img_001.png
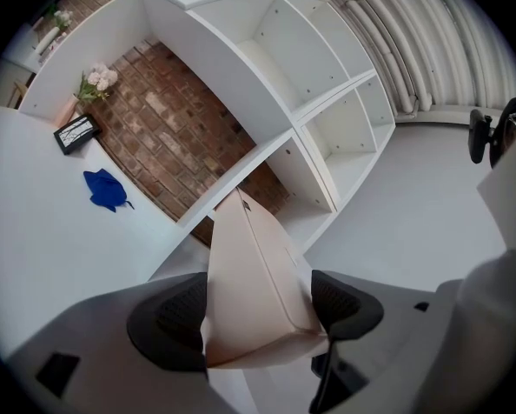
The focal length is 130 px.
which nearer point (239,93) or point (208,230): point (239,93)
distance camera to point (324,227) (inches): 14.3
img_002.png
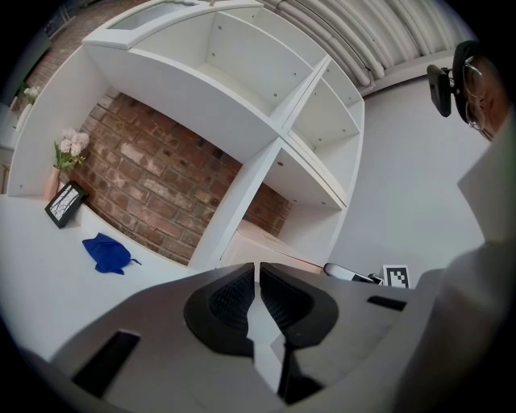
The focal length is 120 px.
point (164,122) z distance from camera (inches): 13.7
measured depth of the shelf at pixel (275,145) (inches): 8.1
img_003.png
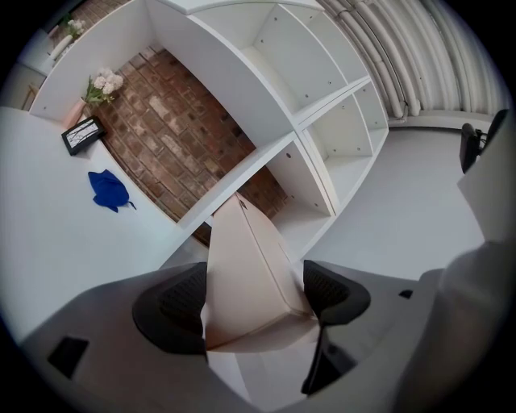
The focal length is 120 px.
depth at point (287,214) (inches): 18.9
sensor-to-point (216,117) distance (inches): 16.3
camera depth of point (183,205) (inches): 18.2
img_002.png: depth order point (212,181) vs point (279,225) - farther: point (279,225)
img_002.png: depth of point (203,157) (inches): 16.8
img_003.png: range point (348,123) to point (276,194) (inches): 17.3
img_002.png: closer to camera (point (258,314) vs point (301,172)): point (301,172)
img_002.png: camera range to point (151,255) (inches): 12.3
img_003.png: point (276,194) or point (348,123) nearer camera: point (348,123)
